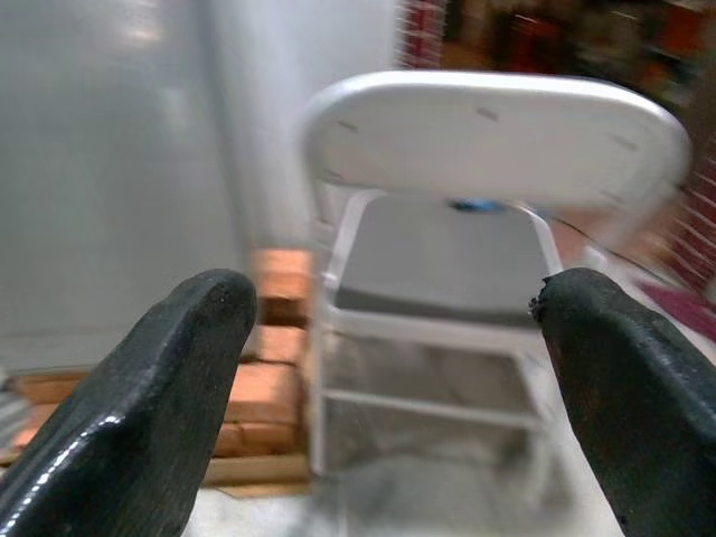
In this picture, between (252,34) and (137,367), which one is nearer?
(137,367)

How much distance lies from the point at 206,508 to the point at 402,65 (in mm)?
950

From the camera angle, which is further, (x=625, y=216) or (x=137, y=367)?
(x=625, y=216)

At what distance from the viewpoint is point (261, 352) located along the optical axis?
0.854 metres

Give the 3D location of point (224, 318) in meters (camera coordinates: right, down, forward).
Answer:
(-0.026, 0.011, 0.086)

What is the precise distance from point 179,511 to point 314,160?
48.1cm

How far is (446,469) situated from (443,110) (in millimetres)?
702

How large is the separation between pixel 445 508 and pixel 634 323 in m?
0.878

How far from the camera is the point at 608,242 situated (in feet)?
1.977

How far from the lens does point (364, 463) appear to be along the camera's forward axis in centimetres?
88.5

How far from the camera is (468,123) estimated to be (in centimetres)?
45.6

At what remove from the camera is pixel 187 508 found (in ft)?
0.244

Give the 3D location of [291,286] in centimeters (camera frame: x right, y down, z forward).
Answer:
(-14.4, 5.2, 98.4)

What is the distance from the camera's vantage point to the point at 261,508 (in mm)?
817

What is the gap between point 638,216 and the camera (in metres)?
0.540

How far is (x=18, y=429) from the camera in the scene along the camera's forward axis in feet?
2.995

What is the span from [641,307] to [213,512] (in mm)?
909

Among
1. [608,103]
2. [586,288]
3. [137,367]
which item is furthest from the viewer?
[608,103]

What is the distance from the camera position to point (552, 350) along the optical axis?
96 millimetres

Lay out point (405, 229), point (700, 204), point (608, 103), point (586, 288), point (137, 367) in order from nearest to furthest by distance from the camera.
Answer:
point (137, 367)
point (586, 288)
point (608, 103)
point (405, 229)
point (700, 204)

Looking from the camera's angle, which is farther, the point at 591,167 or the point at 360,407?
the point at 360,407

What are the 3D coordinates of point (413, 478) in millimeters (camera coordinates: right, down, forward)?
(107, 412, 862)

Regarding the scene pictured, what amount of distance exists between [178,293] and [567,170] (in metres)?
0.495
